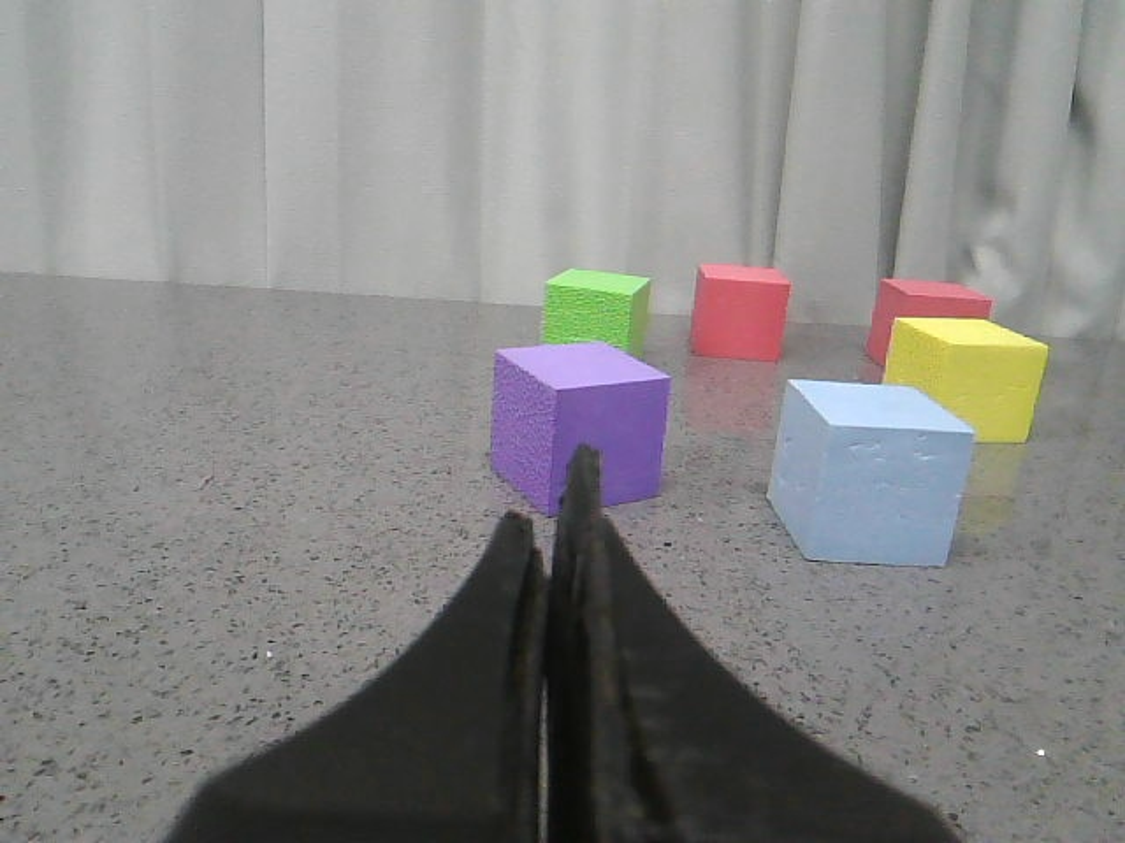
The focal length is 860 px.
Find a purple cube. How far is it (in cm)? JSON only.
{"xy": [559, 396], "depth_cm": 35.9}
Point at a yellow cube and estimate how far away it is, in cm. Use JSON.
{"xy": [981, 369], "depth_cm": 49.3}
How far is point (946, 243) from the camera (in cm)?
76.6
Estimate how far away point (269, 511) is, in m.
0.365
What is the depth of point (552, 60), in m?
0.714
